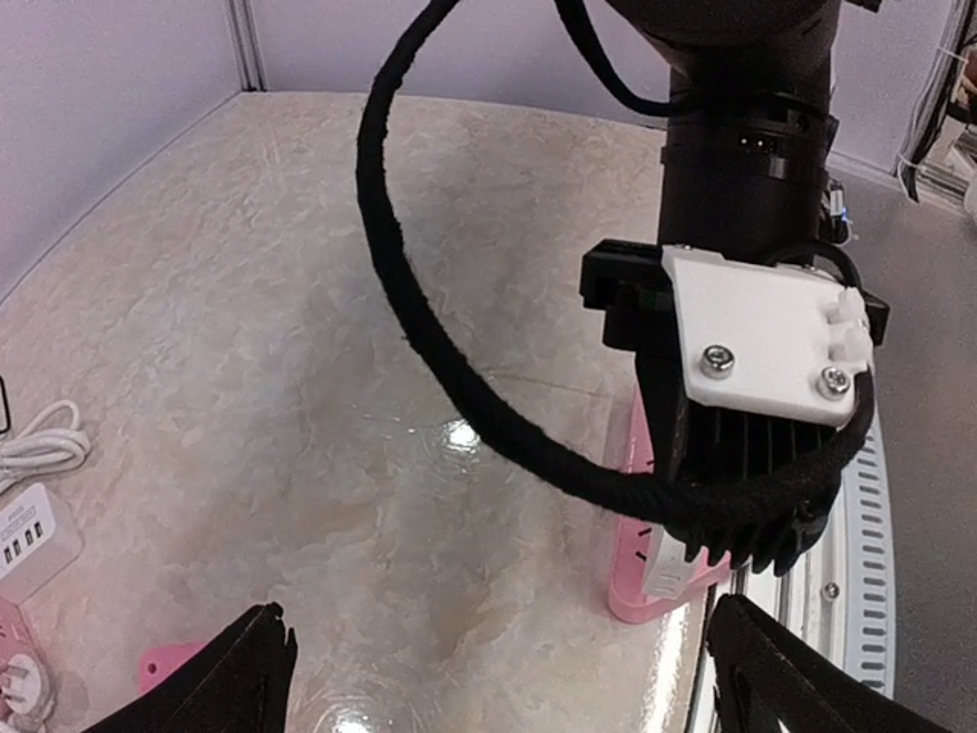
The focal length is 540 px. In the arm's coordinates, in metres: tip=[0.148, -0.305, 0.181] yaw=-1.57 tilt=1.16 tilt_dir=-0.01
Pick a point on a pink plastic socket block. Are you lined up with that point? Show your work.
Pink plastic socket block: at (632, 607)
Where the gripper would land if lowered vertically: (494, 706)
Offset right in the image ≈ 0.070 m
Offset up in the image ≈ 0.045 m
Image right, in the arm's axes = (cos(yaw), sin(yaw)) = (cos(-1.57), sin(-1.57)) = (0.001, -1.000)
Image up, in the arm's axes = (-sin(yaw), cos(yaw)) = (1.000, 0.001)
Move = offset right × image right + offset up × image up = 0.070 × (0.001, -1.000) + 0.045 × (1.000, 0.001) = (0.045, -0.070) m
New position = tip + move = (0.148, -0.305) + (0.045, -0.070) = (0.193, -0.375) m
Length of the move = √(0.045² + (-0.070)²) = 0.083 m
Lined up (within 0.02 m)? 0.083 ≥ 0.02, so no
